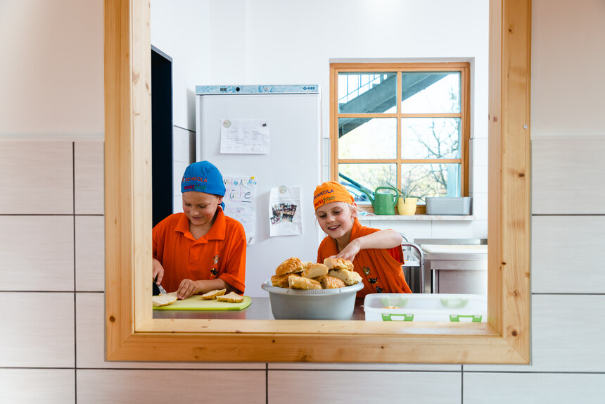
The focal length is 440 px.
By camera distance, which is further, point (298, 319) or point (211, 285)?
point (211, 285)

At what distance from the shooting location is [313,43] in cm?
311

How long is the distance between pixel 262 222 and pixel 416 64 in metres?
1.71

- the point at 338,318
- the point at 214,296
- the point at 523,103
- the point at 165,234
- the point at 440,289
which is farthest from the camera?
the point at 440,289

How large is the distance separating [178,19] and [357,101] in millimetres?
1430

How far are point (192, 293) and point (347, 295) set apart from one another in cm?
59

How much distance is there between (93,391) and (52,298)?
0.78 feet

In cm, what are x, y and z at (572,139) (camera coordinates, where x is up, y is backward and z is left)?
(14, -96, -59)

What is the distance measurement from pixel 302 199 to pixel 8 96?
1629 millimetres

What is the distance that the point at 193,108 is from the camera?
2.71 meters

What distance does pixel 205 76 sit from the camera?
9.48 ft

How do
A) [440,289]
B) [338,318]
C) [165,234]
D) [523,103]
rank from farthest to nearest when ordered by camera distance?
[440,289]
[165,234]
[338,318]
[523,103]

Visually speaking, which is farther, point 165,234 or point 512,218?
point 165,234

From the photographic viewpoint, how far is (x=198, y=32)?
9.05ft

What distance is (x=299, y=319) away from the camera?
1.12 metres

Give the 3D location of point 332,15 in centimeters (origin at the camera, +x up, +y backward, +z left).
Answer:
(132, -311, -21)

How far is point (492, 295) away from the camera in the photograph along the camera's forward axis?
3.29 feet

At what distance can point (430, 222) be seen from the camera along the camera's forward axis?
3.18m

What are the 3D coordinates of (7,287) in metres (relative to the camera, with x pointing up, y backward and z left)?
(-0.20, -1.03, 0.69)

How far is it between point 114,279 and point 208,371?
11.8 inches

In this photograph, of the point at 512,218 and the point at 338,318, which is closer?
the point at 512,218

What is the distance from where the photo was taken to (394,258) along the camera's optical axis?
5.42 feet

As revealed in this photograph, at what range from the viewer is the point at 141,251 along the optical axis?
103 centimetres
